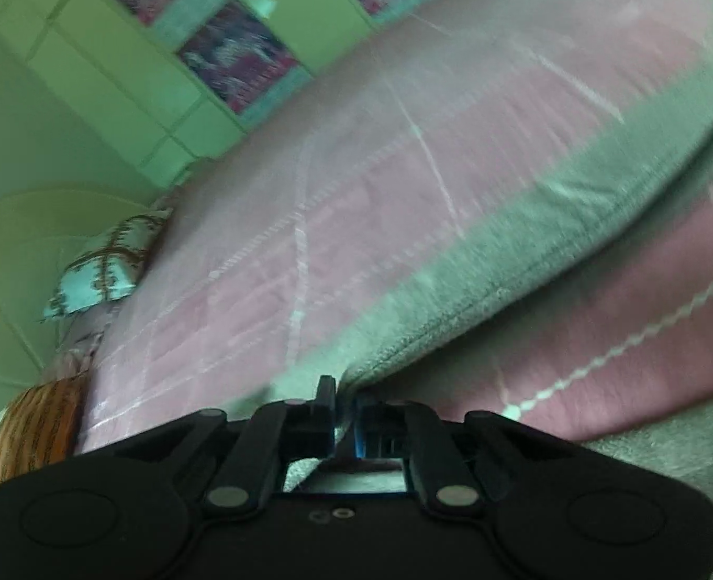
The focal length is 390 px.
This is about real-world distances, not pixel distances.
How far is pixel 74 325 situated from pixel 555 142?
1322 mm

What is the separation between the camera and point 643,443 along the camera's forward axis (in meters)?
0.110

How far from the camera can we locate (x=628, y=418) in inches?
4.87

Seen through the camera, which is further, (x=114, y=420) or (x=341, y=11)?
(x=341, y=11)

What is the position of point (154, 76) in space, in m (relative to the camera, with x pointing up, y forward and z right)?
(1.018, 1.477, -0.949)

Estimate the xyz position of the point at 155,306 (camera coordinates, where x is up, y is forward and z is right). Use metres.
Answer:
(-0.029, 0.644, -0.363)

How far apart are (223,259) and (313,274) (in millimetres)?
236

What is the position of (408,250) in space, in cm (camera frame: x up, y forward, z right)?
(2.9, 28.9, 3.8)

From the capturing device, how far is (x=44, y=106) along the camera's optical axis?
1.332 m

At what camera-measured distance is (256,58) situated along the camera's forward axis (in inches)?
59.08

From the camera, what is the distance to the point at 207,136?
67.76 inches

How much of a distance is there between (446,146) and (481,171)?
68 mm

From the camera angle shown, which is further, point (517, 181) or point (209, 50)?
point (209, 50)

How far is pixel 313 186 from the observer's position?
482 mm

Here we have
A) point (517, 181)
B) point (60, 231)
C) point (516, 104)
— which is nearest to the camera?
point (517, 181)

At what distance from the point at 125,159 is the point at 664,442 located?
2.240 metres

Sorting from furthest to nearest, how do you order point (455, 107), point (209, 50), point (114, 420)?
point (209, 50) > point (114, 420) > point (455, 107)

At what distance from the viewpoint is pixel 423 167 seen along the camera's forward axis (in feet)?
1.126

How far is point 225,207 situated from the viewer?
0.705 m

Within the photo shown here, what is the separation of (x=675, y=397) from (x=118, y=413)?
2.093 ft

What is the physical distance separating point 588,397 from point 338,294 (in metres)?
0.209

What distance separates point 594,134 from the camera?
0.226 meters
